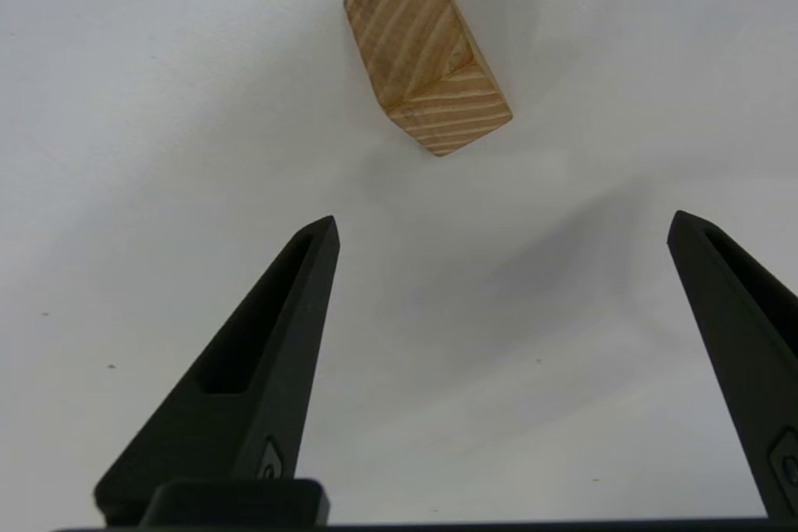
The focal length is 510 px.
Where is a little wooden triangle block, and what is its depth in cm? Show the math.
Position in the image: (425, 58)
Opposite edges: (371, 85), (471, 33)
Apparent span = √((471 - 371)² + (85 - 33)²) = 113 px
Real span ≈ 2.6 cm
Distance from the camera = focal length × real span / apparent span = 510 × 2.6 / 113 = 11.7 cm
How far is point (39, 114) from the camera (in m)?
0.14
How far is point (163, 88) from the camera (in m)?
0.14
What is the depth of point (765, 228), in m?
0.16
